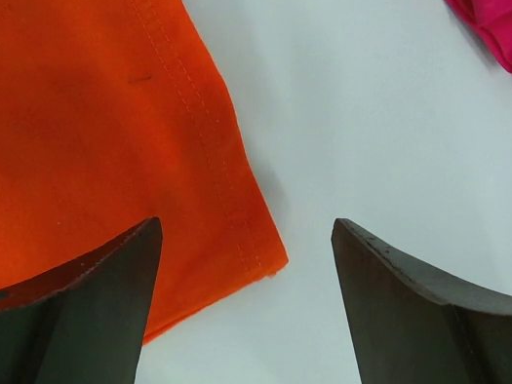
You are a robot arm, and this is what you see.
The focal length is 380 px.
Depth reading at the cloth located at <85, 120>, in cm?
The cloth located at <85, 120> is at a depth of 15.5 centimetres.
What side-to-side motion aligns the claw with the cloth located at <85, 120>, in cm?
Measured left/right from the fingertips, the cloth located at <85, 120> sits 6.6 centimetres to the left.
